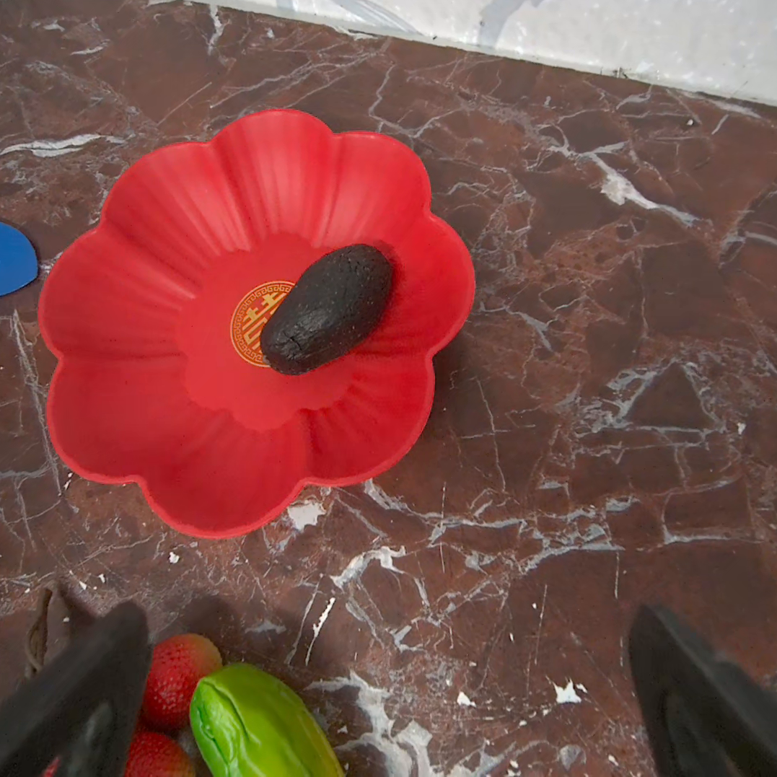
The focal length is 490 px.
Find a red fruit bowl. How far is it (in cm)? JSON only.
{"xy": [173, 414], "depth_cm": 29.9}
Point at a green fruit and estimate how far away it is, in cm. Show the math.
Position in the image: (260, 736)
Opposite edges: (190, 720), (314, 720)
Size in the image = 314 - 190 = 124 px
True size: about 5.4 cm
Distance from the camera = focal length * true size / size in the image = 490 * 5.4 / 124 = 21.3 cm
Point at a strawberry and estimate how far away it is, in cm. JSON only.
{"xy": [187, 655], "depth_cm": 23.7}
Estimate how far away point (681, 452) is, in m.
0.275
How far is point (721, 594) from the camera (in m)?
0.248
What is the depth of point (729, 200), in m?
0.333
